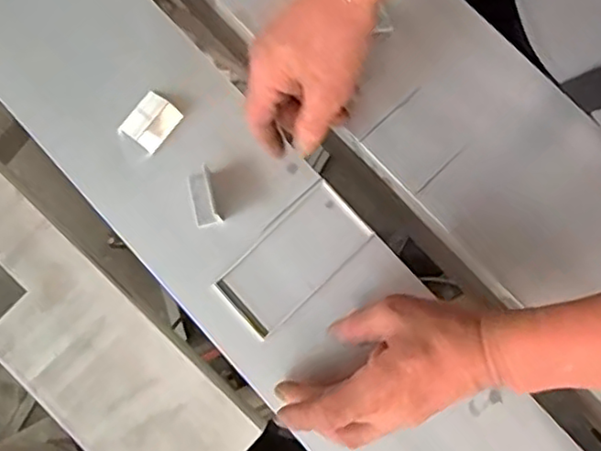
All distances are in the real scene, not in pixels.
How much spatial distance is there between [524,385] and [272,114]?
0.247 m

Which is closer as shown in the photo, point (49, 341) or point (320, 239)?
point (320, 239)

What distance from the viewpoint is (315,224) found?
49.9 cm

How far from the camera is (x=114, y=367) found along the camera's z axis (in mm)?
567

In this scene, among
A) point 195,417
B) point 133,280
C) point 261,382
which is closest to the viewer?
point 261,382

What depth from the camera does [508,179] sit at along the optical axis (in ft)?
1.785

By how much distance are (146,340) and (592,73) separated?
42.4 cm

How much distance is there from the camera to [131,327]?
0.571 m

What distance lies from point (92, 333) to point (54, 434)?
77.1 centimetres

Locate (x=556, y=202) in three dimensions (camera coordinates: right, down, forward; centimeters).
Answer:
(21.5, -2.0, 52.6)

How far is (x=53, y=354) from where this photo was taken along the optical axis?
22.49 inches

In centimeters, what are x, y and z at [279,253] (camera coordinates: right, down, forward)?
(-1.6, 2.2, 49.7)

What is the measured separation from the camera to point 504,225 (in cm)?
53.2

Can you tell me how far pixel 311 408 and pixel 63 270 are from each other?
29.5 centimetres

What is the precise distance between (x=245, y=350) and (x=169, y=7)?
78.4 cm

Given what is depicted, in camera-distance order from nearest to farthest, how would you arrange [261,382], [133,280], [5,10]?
[261,382] → [5,10] → [133,280]

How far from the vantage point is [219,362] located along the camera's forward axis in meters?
0.888

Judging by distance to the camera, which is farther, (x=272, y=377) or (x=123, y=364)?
(x=123, y=364)

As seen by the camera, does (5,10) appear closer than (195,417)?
No

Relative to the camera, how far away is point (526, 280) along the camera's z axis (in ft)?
1.665

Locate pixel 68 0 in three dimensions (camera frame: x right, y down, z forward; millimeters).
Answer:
(-246, -239, 664)

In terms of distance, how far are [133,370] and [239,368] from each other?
13.8 cm

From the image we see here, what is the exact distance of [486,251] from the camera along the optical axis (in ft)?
1.733
